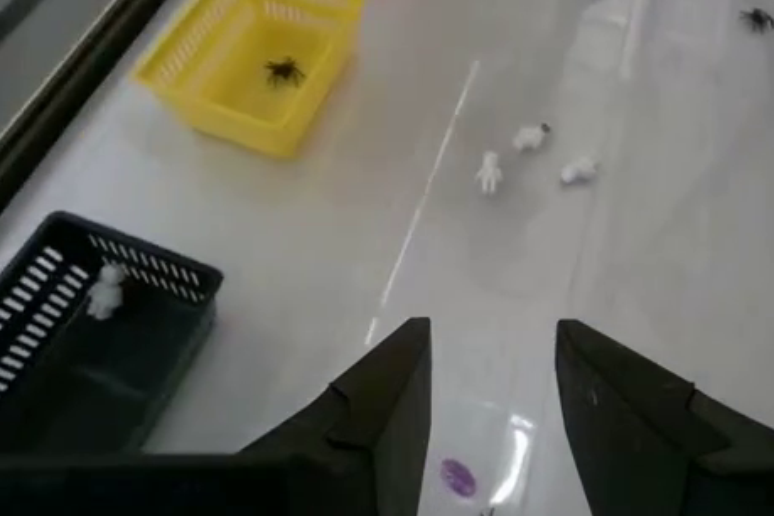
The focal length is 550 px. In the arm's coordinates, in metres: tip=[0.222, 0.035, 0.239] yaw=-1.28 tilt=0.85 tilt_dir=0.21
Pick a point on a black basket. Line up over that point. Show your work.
Black basket: pixel (46, 380)
Where the gripper would land: (427, 477)
Offset right in the image ≈ -0.230 m
Offset up in the image ≈ 0.051 m
Image right, in the arm's axes = (cos(yaw), sin(yaw)) = (cos(-1.28), sin(-1.28)) = (0.287, -0.958)
Image up, in the arm's axes = (-sin(yaw), cos(yaw)) = (0.958, 0.287)
Move = offset right × image right + offset up × image up = -0.230 × (0.287, -0.958) + 0.051 × (0.958, 0.287) = (-0.017, 0.235) m
Goal = tip + move = (0.222, 0.035) + (-0.017, 0.235) = (0.205, 0.270) m
Length of the move = √((-0.017)² + 0.235²) = 0.236 m
Lined up to begin with (within 0.02 m)? 0.236 ≥ 0.02, so no
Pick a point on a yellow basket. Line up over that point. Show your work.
Yellow basket: pixel (275, 12)
Where the gripper would land: (427, 477)
Offset right in the image ≈ -0.135 m
Offset up in the image ≈ 0.360 m
Image right, in the arm's axes = (cos(yaw), sin(yaw)) = (cos(-1.28), sin(-1.28)) = (0.287, -0.958)
Image up, in the arm's axes = (-sin(yaw), cos(yaw)) = (0.958, 0.287)
Move = offset right × image right + offset up × image up = -0.135 × (0.287, -0.958) + 0.360 × (0.958, 0.287) = (0.306, 0.233) m
Goal = tip + move = (0.222, 0.035) + (0.306, 0.233) = (0.528, 0.268) m
Length of the move = √(0.306² + 0.233²) = 0.385 m
Lined up to begin with (within 0.02 m)? 0.385 ≥ 0.02, so no
